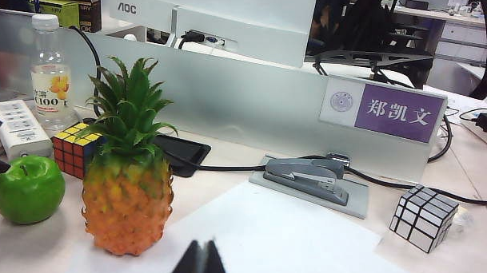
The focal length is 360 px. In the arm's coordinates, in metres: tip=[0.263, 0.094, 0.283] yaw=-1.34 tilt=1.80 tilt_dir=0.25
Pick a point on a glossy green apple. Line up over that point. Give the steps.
Glossy green apple: pixel (27, 193)
Spot straight below the gripper: below the picture
Gap right in the picture ≈ -0.217 m
Gap up in the picture ≈ 0.281 m
Picture right, in the arm's axes = (cos(yaw), sin(yaw)) = (cos(-1.34), sin(-1.34)) = (0.229, -0.973)
Picture up, in the arm's axes = (-sin(yaw), cos(yaw)) = (0.973, 0.229)
Move = gap right × picture right + gap up × picture up = -0.217 × (0.229, -0.973) + 0.281 × (0.973, 0.229) = (0.224, 0.275) m
New position = tip + move = (0.263, 0.094) + (0.224, 0.275) = (0.487, 0.369) m
Length of the move = √(0.224² + 0.275²) = 0.355 m
Lined up to begin with (within 0.02 m)? 0.355 ≥ 0.02, so no
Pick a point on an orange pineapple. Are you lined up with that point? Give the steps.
Orange pineapple: pixel (127, 195)
Spot straight below the gripper: below the picture
Gap right in the picture ≈ -0.094 m
Gap up in the picture ≈ 0.248 m
Picture right, in the arm's axes = (cos(yaw), sin(yaw)) = (cos(-1.34), sin(-1.34)) = (0.229, -0.973)
Picture up, in the arm's axes = (-sin(yaw), cos(yaw)) = (0.973, 0.229)
Move = gap right × picture right + gap up × picture up = -0.094 × (0.229, -0.973) + 0.248 × (0.973, 0.229) = (0.220, 0.148) m
New position = tip + move = (0.263, 0.094) + (0.220, 0.148) = (0.483, 0.242) m
Length of the move = √(0.220² + 0.148²) = 0.265 m
Lined up (within 0.02 m)? 0.265 ≥ 0.02, so no
